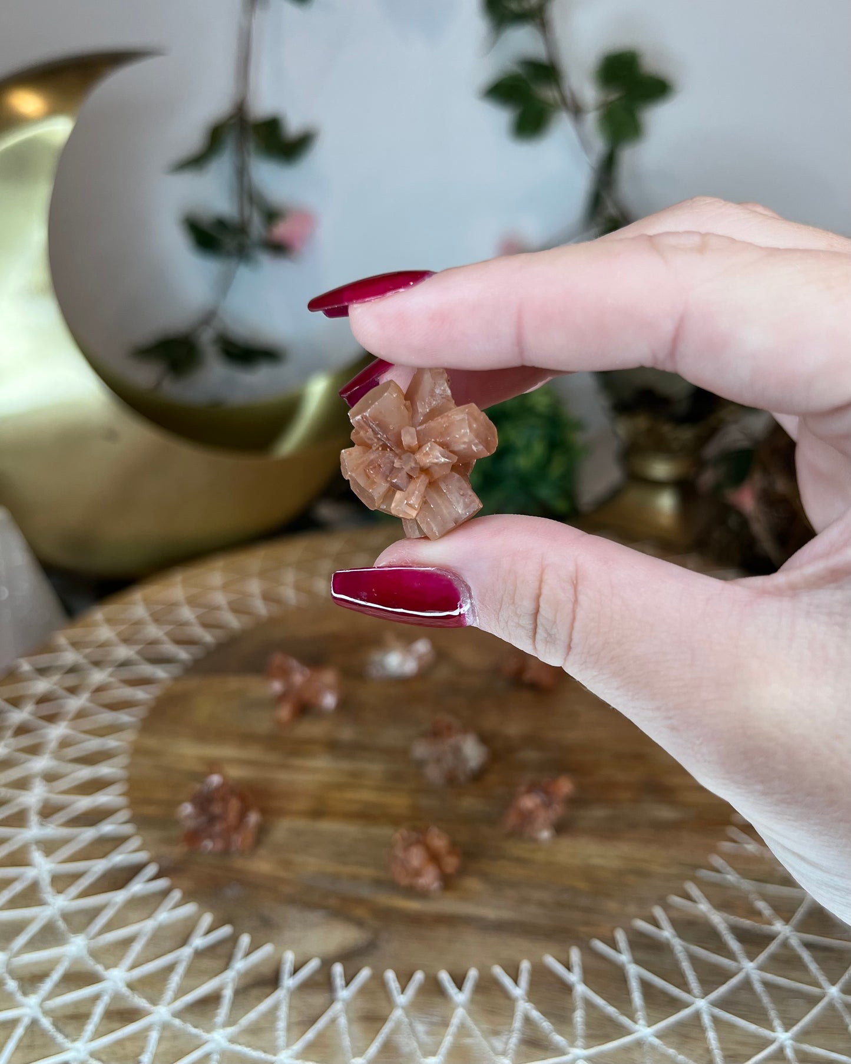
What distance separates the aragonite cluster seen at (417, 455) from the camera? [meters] Close to 0.167 meters.
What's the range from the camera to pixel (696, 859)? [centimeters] Estimated at 21.6 centimeters.
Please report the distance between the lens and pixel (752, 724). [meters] Approximately 0.146 meters.
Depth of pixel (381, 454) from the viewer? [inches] It's roughly 6.6 inches from the lens.
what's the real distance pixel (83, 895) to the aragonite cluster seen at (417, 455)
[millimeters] Roughly 110 millimeters.
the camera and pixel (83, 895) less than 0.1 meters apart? No.
